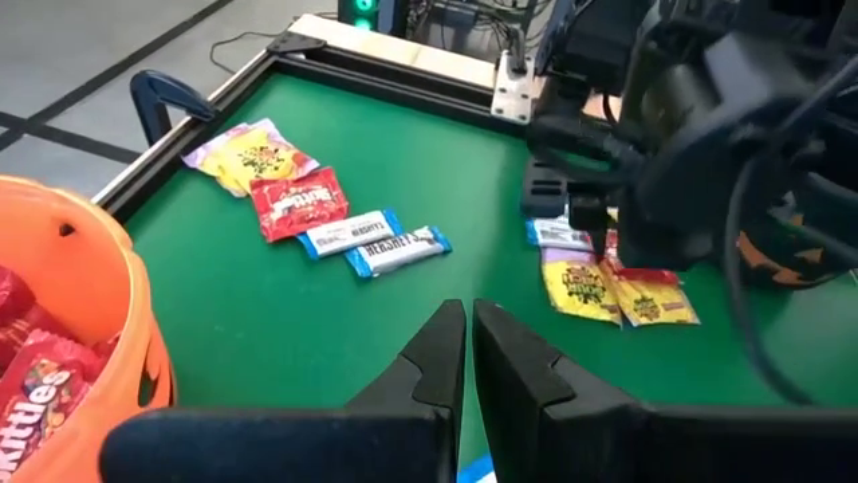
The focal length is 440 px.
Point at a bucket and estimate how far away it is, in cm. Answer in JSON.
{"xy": [82, 270], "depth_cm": 24.3}
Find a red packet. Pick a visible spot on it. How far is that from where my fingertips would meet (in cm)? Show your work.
Where the fingertips would meet: at (472, 321), depth ≈ 11.0 cm
Red packet: at (299, 203), depth ≈ 39.7 cm
Ahead = object depth − fingertip depth = 39.7 − 11.0 = 28.7 cm
Right of the fingertips ≈ -13.1 cm
Down from the fingertips ≈ -5.7 cm
Total distance = √(ahead² + right² + down²) = √(28.7² + (-13.1)² + (-5.7)²) = 32.1 cm
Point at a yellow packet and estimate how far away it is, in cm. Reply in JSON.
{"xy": [579, 289], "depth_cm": 39.1}
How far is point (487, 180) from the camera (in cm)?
48.3
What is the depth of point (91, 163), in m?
1.551
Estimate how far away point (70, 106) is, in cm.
173.0
